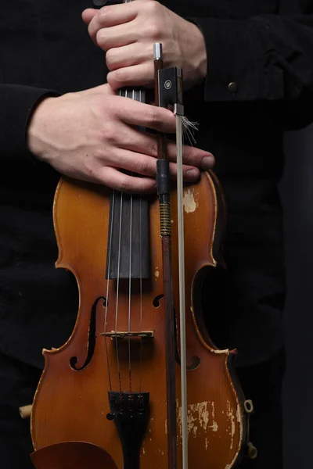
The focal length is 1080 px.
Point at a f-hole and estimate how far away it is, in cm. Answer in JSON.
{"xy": [90, 338], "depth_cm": 83.8}
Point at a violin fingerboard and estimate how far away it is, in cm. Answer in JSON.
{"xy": [128, 225], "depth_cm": 85.6}
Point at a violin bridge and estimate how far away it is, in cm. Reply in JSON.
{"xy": [129, 334], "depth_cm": 82.7}
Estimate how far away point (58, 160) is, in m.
0.892
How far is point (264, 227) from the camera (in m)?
0.988
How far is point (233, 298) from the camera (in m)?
0.956
